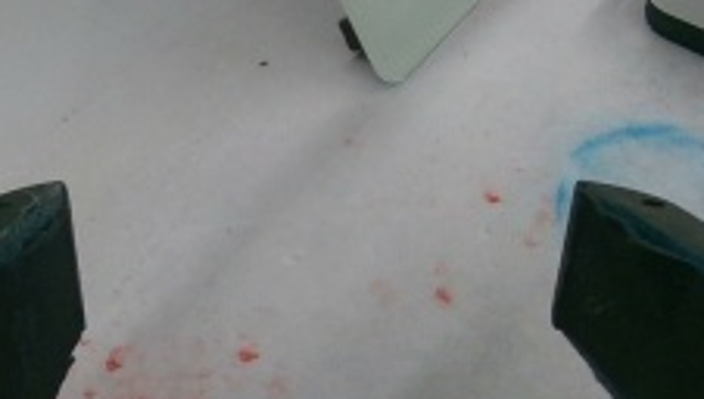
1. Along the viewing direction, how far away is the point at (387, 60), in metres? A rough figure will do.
0.19 m
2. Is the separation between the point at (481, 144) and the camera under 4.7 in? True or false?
False
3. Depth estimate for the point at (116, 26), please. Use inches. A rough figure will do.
9 in
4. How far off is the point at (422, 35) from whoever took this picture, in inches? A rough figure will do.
8 in
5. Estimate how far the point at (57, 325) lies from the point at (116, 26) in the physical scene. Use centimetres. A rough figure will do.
16 cm
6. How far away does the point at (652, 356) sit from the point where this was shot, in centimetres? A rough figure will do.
9 cm
